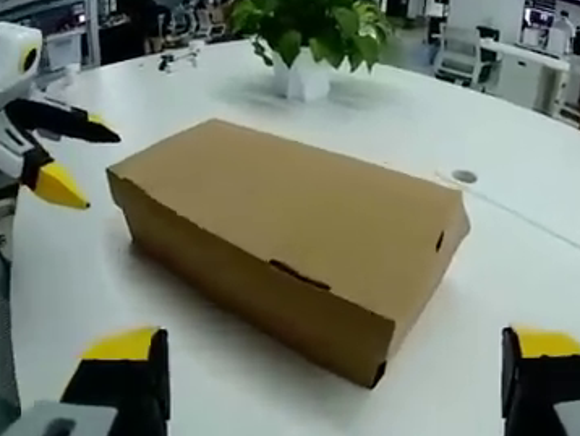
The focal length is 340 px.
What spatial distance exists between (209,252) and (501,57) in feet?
10.79

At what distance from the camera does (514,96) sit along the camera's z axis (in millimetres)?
2399

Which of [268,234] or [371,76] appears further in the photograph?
[371,76]

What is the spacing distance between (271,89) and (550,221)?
2.355 feet

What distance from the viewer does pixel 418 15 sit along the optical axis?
488.5cm

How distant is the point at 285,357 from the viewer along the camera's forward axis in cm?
24.6

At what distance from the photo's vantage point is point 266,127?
62.5cm

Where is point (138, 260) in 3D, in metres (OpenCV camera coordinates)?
(-0.161, 0.047, 0.335)

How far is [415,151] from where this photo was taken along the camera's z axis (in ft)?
1.75

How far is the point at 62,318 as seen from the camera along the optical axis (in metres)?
0.26

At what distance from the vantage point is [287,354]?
0.816 feet

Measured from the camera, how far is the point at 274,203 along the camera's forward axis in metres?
0.25

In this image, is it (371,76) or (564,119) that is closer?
(371,76)

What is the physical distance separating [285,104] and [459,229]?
58.2 cm

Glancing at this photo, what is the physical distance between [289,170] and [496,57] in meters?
3.31

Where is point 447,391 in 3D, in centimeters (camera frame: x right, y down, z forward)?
(11.0, 13.1, 20.8)

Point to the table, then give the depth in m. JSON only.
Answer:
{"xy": [381, 128], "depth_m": 0.616}
